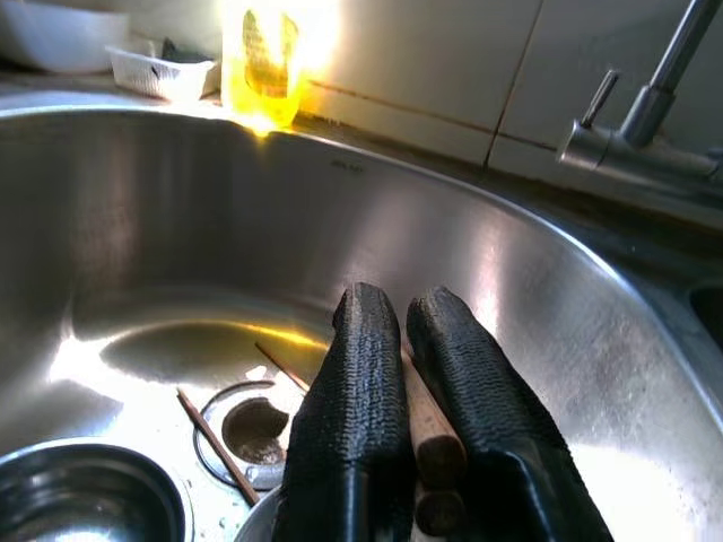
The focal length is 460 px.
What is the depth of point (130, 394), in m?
0.389
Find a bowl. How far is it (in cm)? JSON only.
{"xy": [66, 490], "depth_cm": 27.7}
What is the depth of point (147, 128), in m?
0.389
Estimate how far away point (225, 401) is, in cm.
40.6
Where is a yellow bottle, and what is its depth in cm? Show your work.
Pixel: (262, 73)
Edges: (223, 65), (302, 65)
Span in pixels = 302 - 223 = 79 px
True span ≈ 7.0 cm
Distance = focal length * true span / span in pixels = 460 * 7.0 / 79 = 40.8 cm
